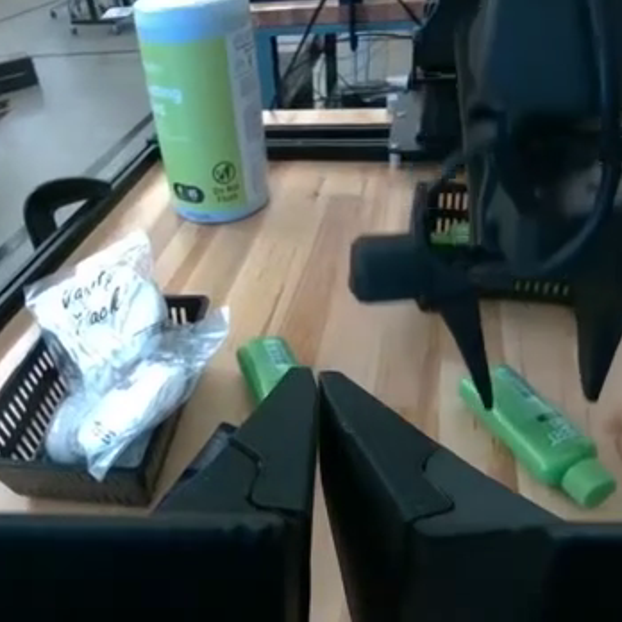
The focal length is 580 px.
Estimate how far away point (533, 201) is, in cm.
25.1
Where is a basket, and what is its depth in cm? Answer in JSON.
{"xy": [2, 444], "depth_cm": 35.5}
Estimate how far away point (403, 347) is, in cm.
43.5
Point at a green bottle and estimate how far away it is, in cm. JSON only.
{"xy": [554, 451], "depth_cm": 31.7}
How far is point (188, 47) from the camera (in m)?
0.515
